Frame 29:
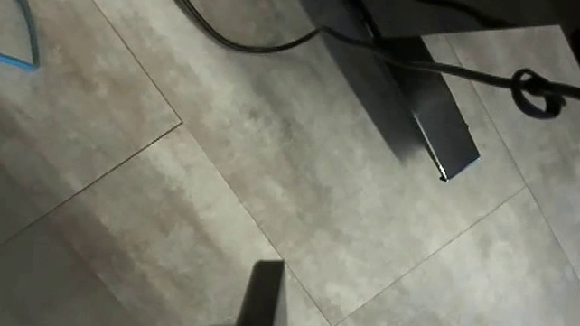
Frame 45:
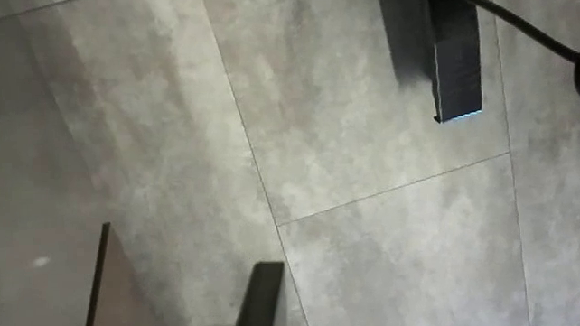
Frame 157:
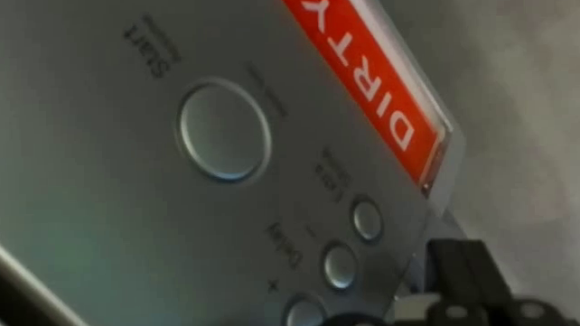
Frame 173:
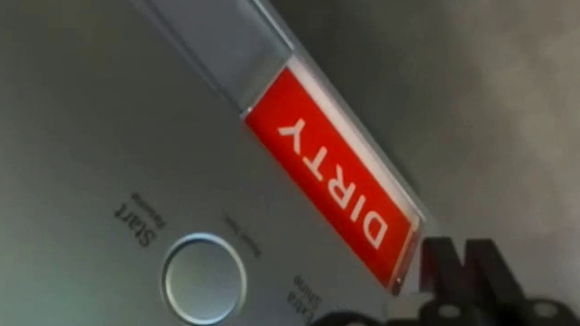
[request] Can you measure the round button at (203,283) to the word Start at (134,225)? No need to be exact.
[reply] 2 cm.
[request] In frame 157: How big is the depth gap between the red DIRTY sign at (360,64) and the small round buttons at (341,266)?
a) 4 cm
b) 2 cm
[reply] a) 4 cm
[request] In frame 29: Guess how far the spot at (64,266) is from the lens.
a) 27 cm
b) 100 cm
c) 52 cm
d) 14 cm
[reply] b) 100 cm
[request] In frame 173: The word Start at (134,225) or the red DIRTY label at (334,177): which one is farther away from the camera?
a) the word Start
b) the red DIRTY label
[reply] b) the red DIRTY label
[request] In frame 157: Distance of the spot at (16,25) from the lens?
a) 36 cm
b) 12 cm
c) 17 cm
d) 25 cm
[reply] b) 12 cm
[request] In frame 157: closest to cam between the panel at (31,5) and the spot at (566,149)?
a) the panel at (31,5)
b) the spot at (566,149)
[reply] a) the panel at (31,5)
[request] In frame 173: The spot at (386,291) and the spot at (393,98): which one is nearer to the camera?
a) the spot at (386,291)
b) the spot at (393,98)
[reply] a) the spot at (386,291)
